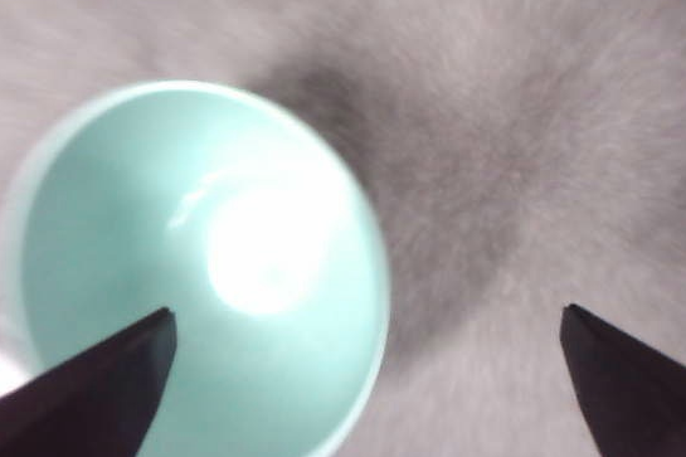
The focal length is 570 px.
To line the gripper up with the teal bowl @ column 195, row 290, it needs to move 6.4 cm left.
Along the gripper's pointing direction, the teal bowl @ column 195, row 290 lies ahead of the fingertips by 7.6 cm.
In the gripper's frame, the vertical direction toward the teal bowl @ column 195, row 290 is down.
